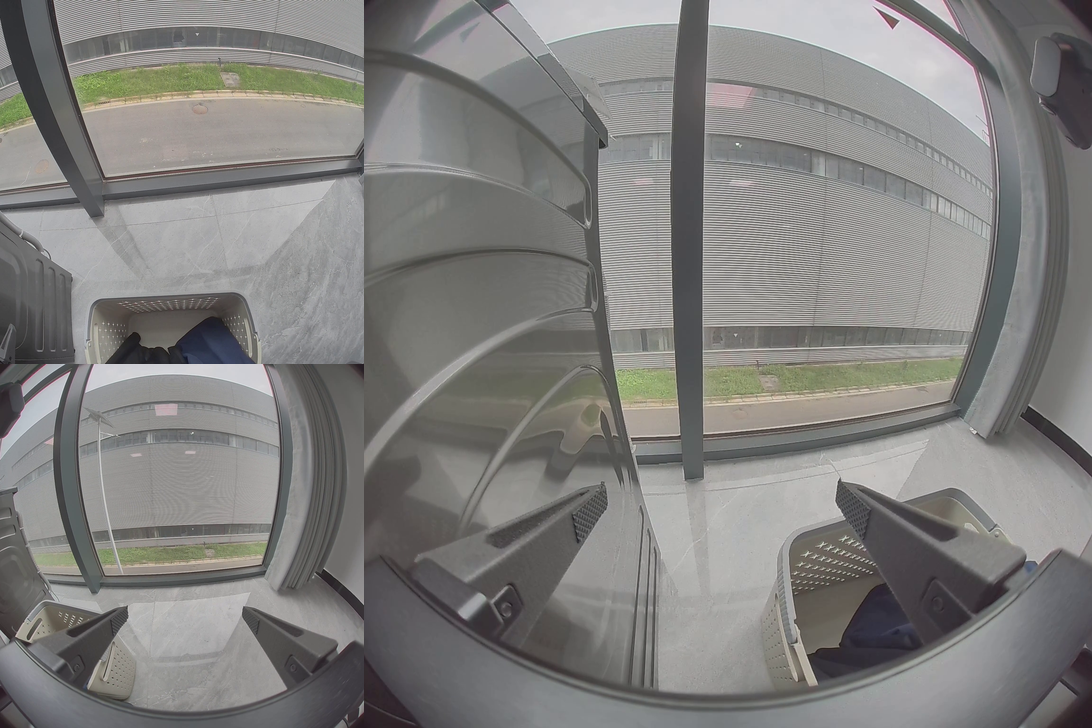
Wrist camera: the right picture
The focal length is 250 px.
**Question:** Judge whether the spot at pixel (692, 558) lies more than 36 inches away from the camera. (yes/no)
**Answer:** No

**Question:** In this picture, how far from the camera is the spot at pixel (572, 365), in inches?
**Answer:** 7.3 inches

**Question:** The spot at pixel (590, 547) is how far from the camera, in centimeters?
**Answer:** 16.8 centimeters

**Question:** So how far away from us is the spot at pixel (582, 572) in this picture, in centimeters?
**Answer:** 14.1 centimeters

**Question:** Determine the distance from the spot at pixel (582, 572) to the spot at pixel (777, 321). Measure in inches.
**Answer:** 29.2 inches

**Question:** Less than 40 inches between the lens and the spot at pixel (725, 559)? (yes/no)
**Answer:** Yes

